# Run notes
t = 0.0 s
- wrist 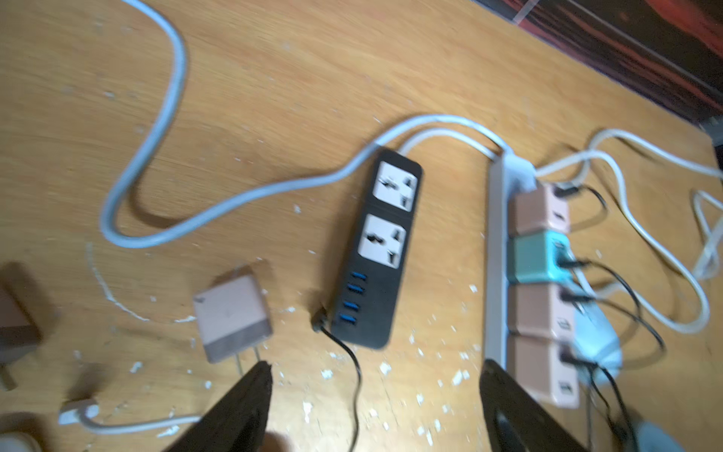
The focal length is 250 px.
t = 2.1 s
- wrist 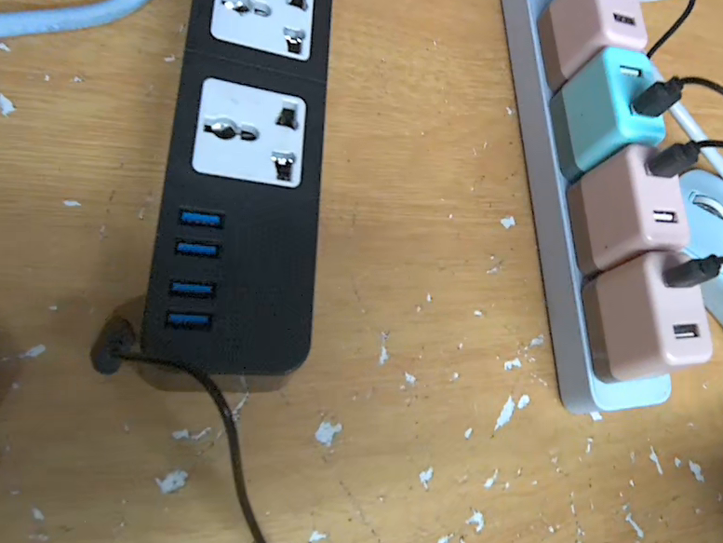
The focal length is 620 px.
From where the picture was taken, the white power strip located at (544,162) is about 10.7 inches away.
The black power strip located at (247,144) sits 9.0 inches from the camera.
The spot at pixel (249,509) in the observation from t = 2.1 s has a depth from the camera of 9.0 inches.
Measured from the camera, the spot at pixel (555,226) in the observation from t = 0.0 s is 8.5 inches away.
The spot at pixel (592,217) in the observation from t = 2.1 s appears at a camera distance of 9.6 inches.
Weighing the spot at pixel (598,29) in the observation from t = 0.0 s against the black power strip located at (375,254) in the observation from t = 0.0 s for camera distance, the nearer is the black power strip located at (375,254) in the observation from t = 0.0 s.
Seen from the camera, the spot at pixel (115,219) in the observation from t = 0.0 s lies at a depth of 7.2 inches.
